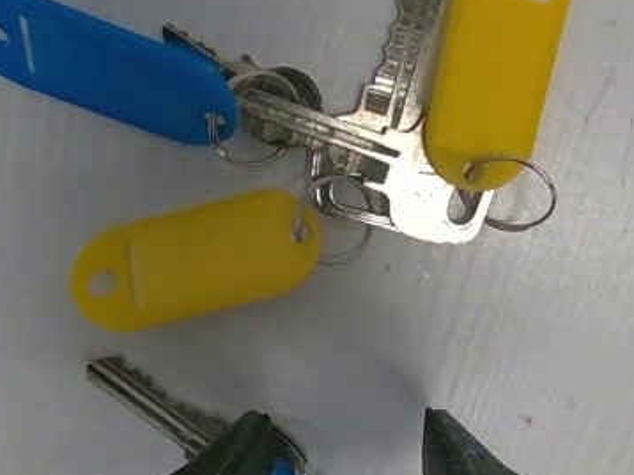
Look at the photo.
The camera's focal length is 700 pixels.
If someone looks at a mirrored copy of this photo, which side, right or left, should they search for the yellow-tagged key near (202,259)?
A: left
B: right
B
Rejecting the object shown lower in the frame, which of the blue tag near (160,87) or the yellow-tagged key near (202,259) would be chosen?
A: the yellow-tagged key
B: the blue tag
B
